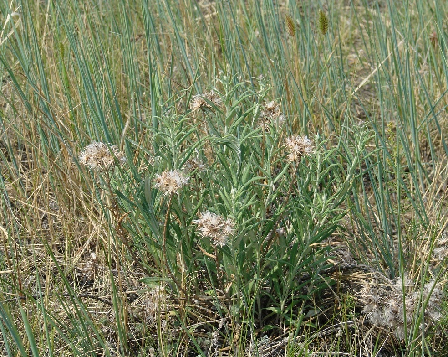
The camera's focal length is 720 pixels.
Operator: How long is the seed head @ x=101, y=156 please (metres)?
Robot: around 0.045 metres
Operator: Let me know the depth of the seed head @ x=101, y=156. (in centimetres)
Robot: Close to 69.4 centimetres.
